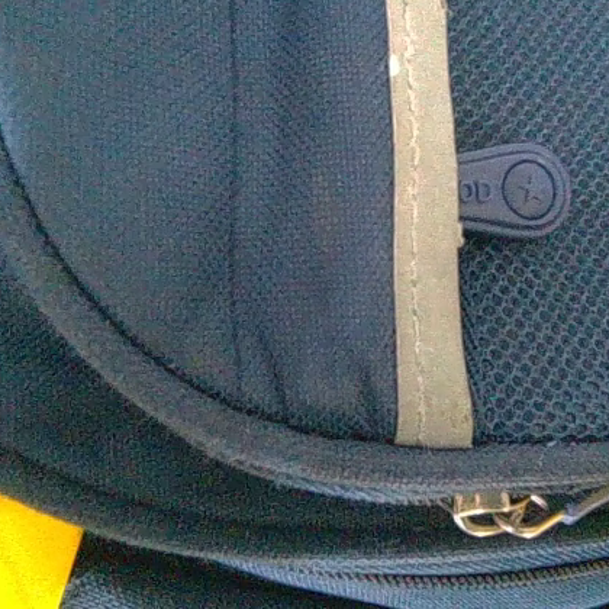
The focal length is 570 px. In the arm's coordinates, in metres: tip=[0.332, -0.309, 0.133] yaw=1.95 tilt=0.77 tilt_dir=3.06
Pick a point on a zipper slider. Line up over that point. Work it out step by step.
Zipper slider: pixel (508, 515)
Spot straight below the gripper: (370, 475)
Error right in the picture ≈ 0.019 m
Error up in the picture ≈ -0.006 m
Picture right, in the arm's axes = (cos(yaw), sin(yaw)) = (cos(1.95), sin(1.95)) = (-0.370, 0.929)
Picture up, in the arm's axes = (-sin(yaw), cos(yaw)) = (-0.929, -0.370)
Move = error right × picture right + error up × picture up = 0.019 × (-0.370, 0.929) + (-0.006) × (-0.929, -0.370) = (-0.001, 0.020) m
New position = tip + move = (0.332, -0.309) + (-0.001, 0.020) = (0.331, -0.289) m
Length of the move = √((-0.001)² + 0.020²) = 0.02002 m
Lined up before the move (within 0.02 m)? 0.02002 ≥ 0.02, so no
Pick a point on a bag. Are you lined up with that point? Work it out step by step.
Bag: pixel (202, 319)
Spot straight below the gripper: (370, 475)
Error right in the picture ≈ -0.029 m
Error up in the picture ≈ 0.024 m
Picture right, in the arm's axes = (cos(yaw), sin(yaw)) = (cos(1.95), sin(1.95)) = (-0.370, 0.929)
Picture up, in the arm's axes = (-sin(yaw), cos(yaw)) = (-0.929, -0.370)
Move = error right × picture right + error up × picture up = -0.029 × (-0.370, 0.929) + 0.024 × (-0.929, -0.370) = (-0.012, -0.036) m
New position = tip + move = (0.332, -0.309) + (-0.012, -0.036) = (0.320, -0.345) m
Length of the move = √((-0.012)² + (-0.036)²) = 0.038 m
Lined up (within 0.02 m)? 0.038 ≥ 0.02, so no
